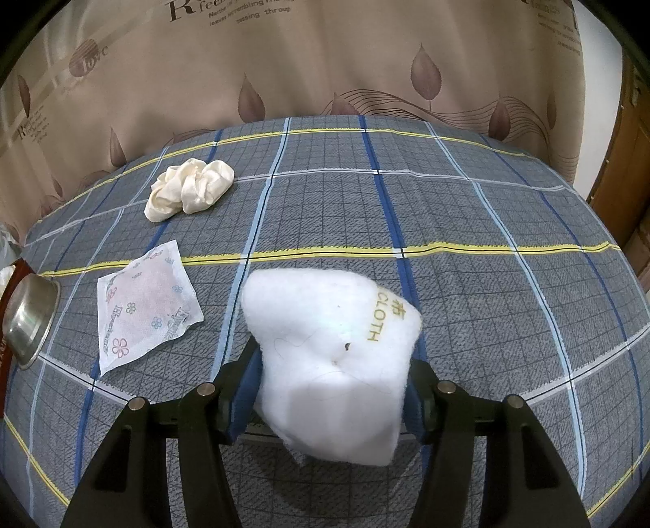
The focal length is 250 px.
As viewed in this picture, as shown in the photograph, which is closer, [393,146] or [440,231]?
[440,231]

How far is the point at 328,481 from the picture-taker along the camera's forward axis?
7.9 cm

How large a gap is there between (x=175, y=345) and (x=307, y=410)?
95mm

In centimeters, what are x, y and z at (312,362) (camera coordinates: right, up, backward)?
(-0.4, -2.9, -8.1)

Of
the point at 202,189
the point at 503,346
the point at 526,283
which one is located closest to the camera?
the point at 503,346

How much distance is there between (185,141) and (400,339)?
0.406 meters

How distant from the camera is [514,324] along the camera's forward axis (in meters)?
0.117

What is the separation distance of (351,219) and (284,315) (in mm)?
115

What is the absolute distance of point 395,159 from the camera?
24.0 cm

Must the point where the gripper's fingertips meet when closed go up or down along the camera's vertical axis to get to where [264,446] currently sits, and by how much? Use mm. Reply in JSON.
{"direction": "down", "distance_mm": 40}

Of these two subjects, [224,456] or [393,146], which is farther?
[393,146]

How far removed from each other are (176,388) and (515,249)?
249 millimetres

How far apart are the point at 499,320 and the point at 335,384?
10.9cm

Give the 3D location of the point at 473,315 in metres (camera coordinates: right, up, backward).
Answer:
(0.085, -0.023, -0.124)

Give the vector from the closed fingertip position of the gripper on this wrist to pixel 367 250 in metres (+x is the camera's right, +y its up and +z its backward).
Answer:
(0.027, 0.053, -0.031)

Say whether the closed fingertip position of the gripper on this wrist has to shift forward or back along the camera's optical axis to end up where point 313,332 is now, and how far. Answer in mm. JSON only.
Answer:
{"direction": "back", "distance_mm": 47}

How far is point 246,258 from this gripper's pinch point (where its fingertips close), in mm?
80

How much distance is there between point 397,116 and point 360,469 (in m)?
0.411

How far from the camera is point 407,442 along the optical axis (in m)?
0.087

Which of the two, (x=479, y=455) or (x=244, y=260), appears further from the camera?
(x=244, y=260)

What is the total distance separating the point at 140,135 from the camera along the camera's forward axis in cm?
29.4

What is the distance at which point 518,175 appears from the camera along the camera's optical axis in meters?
0.232

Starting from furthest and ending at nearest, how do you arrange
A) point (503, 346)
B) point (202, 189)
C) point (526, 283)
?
point (202, 189) → point (526, 283) → point (503, 346)

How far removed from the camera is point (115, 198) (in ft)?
0.862

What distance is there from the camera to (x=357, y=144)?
10.38 inches

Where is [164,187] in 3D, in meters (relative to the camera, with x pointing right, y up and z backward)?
(-0.147, 0.081, -0.186)

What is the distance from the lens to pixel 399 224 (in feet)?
0.575
